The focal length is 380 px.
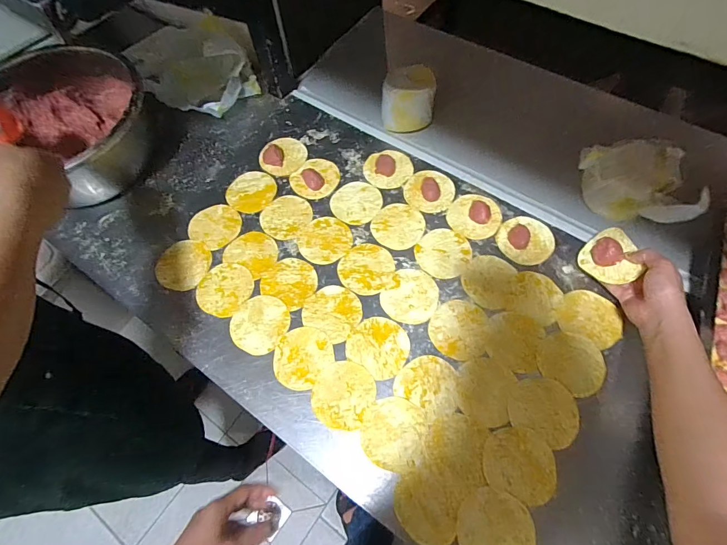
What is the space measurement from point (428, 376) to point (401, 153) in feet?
1.247

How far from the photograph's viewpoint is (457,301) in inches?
21.30

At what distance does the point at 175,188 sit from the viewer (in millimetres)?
640

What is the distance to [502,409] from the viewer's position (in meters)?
0.476

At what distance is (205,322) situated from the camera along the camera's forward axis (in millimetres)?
537

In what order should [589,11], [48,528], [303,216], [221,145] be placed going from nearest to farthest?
[589,11]
[303,216]
[221,145]
[48,528]

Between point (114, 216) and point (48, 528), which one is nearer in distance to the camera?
point (114, 216)

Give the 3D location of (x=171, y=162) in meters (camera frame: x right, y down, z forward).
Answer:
(-0.336, -0.192, 0.661)

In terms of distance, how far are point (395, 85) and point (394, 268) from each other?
1.011 feet

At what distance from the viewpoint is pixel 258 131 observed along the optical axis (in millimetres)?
705

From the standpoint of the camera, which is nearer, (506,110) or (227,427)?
(506,110)

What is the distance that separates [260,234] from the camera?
603mm

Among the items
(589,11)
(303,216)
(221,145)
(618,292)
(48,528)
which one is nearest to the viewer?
(589,11)

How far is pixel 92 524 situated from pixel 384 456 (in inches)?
43.97

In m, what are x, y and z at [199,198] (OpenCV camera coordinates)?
(-0.277, -0.125, 0.637)

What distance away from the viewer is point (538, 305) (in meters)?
0.533

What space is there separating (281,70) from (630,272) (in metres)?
0.650

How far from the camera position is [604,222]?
580 mm

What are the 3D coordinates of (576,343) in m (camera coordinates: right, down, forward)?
(0.285, 0.096, 0.505)

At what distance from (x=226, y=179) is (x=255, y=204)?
83 millimetres

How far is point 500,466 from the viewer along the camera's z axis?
44.7 centimetres

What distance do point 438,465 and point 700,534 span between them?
241mm

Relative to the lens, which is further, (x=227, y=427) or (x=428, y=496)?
(x=227, y=427)
